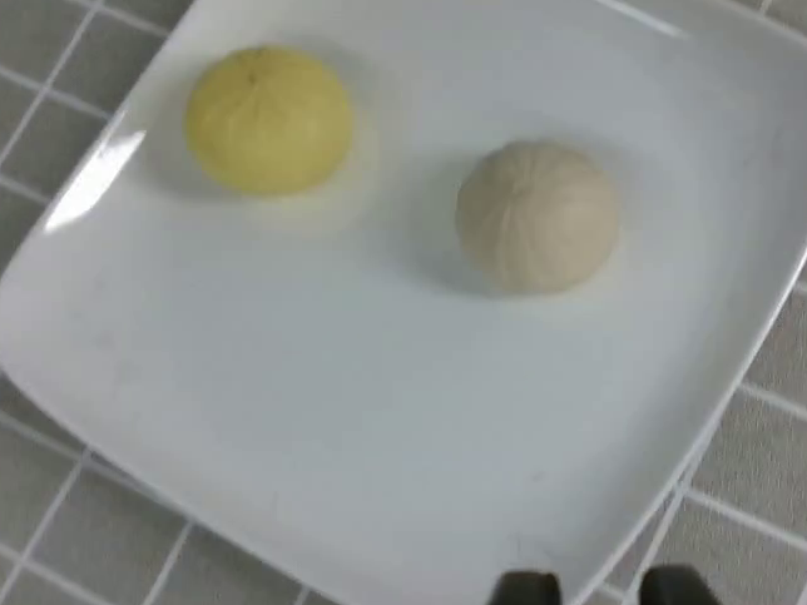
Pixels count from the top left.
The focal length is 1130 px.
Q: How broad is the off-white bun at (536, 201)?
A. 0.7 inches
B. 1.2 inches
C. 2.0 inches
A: C
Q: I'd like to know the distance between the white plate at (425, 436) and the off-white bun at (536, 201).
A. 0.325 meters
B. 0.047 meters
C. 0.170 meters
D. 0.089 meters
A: D
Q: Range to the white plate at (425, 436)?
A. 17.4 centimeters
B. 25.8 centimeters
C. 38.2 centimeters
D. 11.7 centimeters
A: C
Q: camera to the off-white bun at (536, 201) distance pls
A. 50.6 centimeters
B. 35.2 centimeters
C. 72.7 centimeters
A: B
